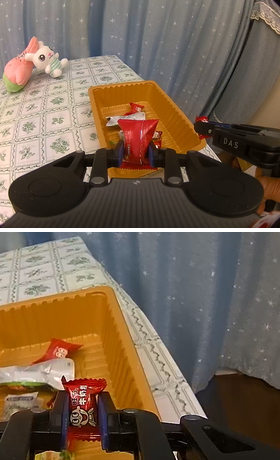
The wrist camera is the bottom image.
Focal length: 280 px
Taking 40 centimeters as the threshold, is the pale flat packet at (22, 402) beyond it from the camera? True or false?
False
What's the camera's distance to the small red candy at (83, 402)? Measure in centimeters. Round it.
Approximately 13 centimeters
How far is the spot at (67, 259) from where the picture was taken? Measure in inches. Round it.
Approximately 25 inches
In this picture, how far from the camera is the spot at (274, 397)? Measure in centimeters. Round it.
Approximately 126 centimeters
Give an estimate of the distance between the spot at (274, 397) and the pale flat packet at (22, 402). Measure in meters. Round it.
Approximately 1.27 meters
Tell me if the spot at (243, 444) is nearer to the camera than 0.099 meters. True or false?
True
